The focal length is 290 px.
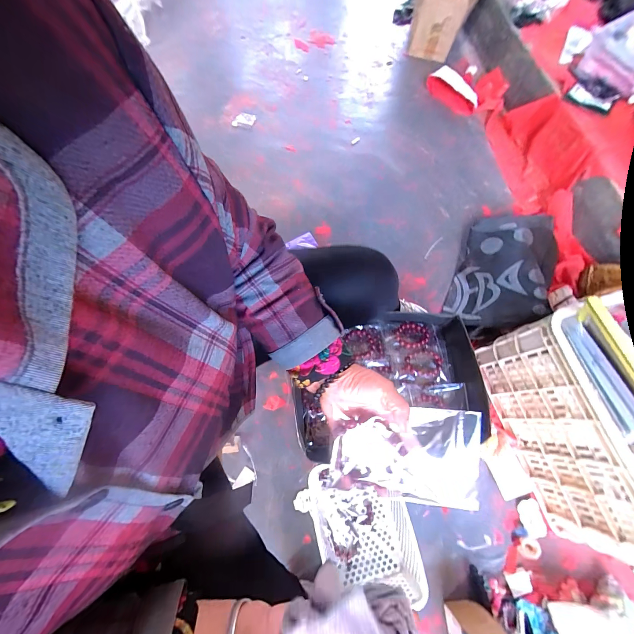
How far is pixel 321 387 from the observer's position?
0.347 metres

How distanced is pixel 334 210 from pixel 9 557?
1034mm

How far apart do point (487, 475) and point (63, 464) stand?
876 millimetres

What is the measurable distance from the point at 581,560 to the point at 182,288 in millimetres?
1084

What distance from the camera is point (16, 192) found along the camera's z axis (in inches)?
4.59

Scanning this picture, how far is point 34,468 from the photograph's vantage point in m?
0.133

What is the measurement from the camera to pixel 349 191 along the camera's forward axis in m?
1.047

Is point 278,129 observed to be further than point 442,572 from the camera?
Yes

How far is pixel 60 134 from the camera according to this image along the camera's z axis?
12.5 cm

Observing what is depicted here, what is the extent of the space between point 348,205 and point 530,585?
3.782ft

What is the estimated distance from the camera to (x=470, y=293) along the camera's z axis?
2.818 ft

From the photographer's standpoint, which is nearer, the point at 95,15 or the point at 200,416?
the point at 95,15

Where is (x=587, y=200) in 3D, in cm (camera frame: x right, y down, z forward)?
(84.6, -36.6, 89.3)

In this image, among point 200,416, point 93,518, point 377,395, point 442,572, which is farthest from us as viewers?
point 442,572

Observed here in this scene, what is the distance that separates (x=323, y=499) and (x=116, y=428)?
0.648 m

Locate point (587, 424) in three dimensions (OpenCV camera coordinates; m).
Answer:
(0.520, 0.206, 0.547)

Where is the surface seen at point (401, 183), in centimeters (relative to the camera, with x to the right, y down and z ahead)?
(30.4, -47.8, 102.5)

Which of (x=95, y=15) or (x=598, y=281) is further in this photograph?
(x=598, y=281)

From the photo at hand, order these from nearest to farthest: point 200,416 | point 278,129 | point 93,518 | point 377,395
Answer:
point 93,518, point 200,416, point 377,395, point 278,129

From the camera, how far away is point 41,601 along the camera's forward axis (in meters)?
0.166

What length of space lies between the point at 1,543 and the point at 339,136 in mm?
1236

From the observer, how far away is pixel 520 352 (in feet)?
2.141

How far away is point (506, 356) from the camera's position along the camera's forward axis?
69.8 cm
